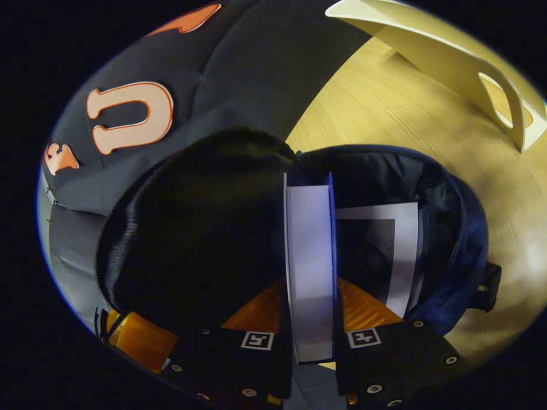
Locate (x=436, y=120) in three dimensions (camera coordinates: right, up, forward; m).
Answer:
(0.196, 0.127, 0.136)

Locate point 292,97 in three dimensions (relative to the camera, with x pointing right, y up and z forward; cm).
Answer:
(3.8, 33.4, 42.2)

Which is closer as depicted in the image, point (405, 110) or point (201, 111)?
point (405, 110)

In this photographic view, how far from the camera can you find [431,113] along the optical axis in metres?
0.141

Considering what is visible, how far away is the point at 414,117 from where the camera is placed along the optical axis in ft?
0.556

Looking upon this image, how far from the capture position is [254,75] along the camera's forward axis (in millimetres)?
334

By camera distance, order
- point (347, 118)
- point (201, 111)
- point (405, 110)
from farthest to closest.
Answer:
point (201, 111)
point (347, 118)
point (405, 110)

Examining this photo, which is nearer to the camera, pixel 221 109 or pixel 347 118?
pixel 347 118

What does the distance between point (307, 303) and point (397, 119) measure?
0.288 m

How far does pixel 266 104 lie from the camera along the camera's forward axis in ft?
1.415

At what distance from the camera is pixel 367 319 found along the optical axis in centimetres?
7.2

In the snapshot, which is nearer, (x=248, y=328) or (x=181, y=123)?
(x=248, y=328)

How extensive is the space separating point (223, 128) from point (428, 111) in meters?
0.500

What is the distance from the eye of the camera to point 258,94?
39.7 cm

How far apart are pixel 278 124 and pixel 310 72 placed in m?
0.212

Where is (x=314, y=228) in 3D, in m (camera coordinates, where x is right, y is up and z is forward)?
(0.028, -0.018, 0.121)

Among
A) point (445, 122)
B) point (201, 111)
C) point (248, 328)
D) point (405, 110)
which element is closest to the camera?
point (248, 328)

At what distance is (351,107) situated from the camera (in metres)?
0.294

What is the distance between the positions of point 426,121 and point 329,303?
0.262 m

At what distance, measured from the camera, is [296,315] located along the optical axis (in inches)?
4.11

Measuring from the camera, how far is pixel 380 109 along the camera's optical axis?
8.99 inches

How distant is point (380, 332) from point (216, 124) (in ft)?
1.878

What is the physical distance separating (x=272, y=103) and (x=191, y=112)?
22.4 centimetres
